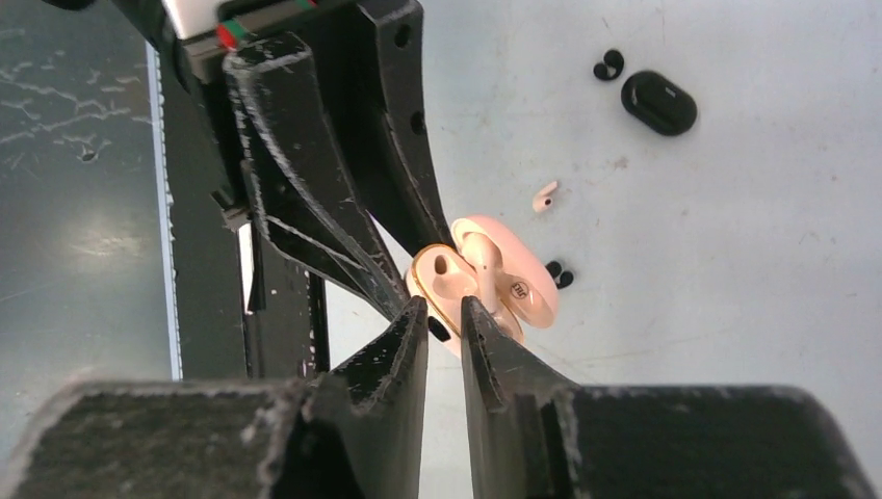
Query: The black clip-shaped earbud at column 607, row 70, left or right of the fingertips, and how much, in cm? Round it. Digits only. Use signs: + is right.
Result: +14
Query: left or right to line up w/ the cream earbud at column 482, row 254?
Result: right
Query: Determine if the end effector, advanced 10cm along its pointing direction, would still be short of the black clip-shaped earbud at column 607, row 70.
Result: Yes.
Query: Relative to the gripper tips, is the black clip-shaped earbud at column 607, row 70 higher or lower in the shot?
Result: Higher.
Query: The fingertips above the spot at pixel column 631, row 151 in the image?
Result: No.
